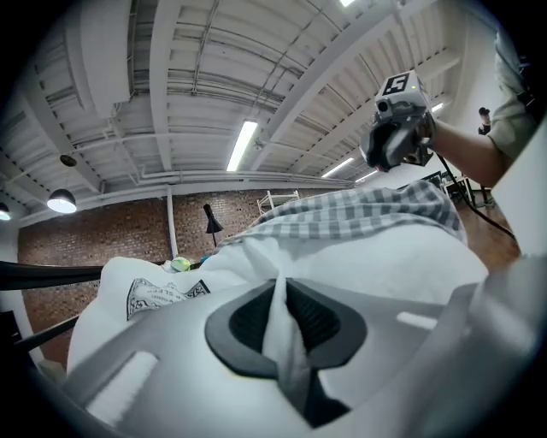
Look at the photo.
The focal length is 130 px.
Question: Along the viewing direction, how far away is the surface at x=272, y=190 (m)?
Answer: 3.92 m.

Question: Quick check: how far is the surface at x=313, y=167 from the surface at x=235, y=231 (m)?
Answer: 3.37 m.

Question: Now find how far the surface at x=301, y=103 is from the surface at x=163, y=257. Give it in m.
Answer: 3.69 m.

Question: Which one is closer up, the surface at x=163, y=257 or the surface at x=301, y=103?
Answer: The surface at x=301, y=103.

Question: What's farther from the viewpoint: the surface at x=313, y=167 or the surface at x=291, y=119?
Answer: The surface at x=313, y=167.

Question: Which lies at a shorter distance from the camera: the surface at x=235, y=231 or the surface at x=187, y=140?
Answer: The surface at x=187, y=140.

